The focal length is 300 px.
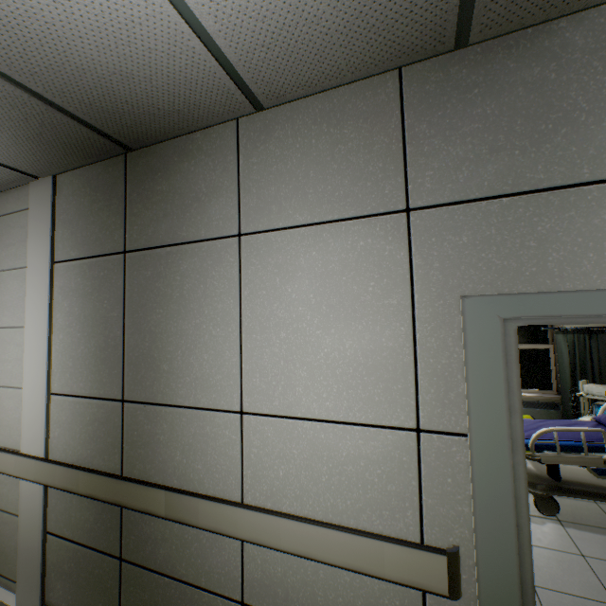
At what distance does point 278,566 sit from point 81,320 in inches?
80.1

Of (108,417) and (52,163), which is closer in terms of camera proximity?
(108,417)

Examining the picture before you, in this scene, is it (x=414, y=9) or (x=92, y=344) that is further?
(x=92, y=344)

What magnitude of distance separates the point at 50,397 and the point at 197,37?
255 centimetres

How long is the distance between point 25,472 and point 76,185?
219 centimetres

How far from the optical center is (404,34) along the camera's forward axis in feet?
4.17

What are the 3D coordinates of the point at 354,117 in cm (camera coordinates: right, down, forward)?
(26, -93, 153)

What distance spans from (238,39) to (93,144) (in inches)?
51.6

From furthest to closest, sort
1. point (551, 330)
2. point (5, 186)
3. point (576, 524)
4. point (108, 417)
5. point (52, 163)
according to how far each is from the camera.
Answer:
point (551, 330) > point (576, 524) > point (5, 186) > point (52, 163) > point (108, 417)

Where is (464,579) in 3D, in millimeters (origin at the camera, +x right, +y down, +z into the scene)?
(670, 1146, 1258)

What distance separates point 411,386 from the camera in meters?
1.37

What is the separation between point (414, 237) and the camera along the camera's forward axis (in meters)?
1.40

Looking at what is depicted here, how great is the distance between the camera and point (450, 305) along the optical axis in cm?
133

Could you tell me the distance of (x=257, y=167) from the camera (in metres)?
1.73

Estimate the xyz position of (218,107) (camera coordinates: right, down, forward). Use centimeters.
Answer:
(-47, -108, 167)

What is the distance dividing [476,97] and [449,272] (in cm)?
78

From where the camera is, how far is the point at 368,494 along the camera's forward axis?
4.64 feet

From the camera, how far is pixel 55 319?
7.61 ft

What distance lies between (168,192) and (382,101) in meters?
1.38

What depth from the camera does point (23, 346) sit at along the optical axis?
96.1 inches

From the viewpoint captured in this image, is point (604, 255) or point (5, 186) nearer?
point (604, 255)

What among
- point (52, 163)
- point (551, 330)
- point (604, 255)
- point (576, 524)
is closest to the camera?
point (604, 255)

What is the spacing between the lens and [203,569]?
1.72 metres
